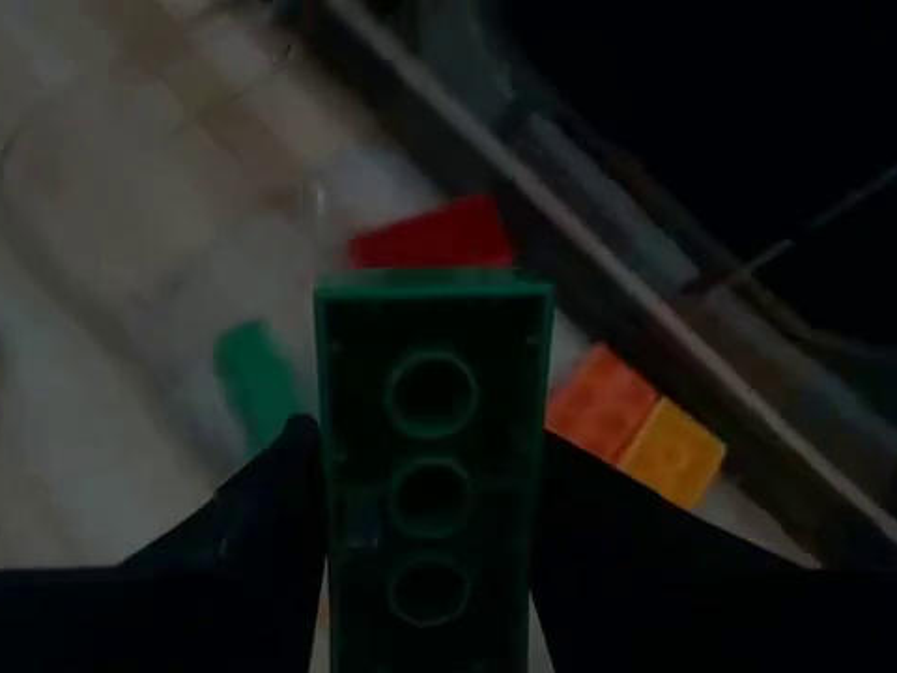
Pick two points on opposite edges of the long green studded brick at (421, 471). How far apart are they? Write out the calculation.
True size ≈ 2.9 cm
Edge pixels: (326, 471), (537, 471)
Size in the image = 537 − 326 = 211 px
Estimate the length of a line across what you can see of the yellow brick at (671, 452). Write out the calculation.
True size ≈ 3.3 cm
Edge pixels: (640, 432), (711, 478)
Size in the image = √((711 − 640)² + (478 − 432)²) = 85 px
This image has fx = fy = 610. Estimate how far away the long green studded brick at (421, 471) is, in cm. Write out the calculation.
Depth = focal length × true size / size in the image = 610 × 2.9 / 211 = 8.4 cm
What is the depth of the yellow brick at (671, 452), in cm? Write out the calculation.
Depth = focal length × true size / size in the image = 610 × 3.3 / 85 = 23.7 cm
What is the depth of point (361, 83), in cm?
30.5
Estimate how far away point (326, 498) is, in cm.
8.7
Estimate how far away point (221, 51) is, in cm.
31.2
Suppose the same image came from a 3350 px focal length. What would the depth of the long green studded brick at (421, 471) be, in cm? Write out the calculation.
Depth = focal length × true size / size in the image = 3350 × 2.9 / 211 = 46.0 cm
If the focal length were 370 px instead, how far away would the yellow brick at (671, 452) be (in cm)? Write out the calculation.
Depth = focal length × true size / size in the image = 370 × 3.3 / 85 = 14.4 cm
